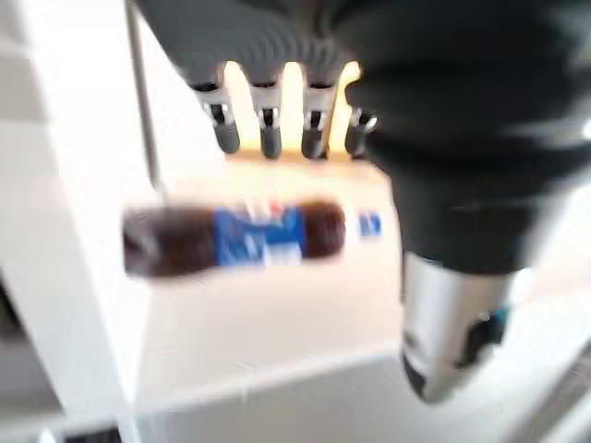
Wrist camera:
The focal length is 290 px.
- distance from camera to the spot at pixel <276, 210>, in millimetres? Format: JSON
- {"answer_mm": 196}
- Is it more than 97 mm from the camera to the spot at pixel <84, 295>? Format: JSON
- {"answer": true}
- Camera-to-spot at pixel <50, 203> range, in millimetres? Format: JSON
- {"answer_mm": 114}
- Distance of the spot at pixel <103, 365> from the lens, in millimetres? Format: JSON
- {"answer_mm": 157}
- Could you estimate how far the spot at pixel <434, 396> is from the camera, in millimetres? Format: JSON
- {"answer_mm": 91}
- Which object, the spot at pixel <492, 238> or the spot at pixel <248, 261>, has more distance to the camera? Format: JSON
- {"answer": "spot at pixel <248, 261>"}
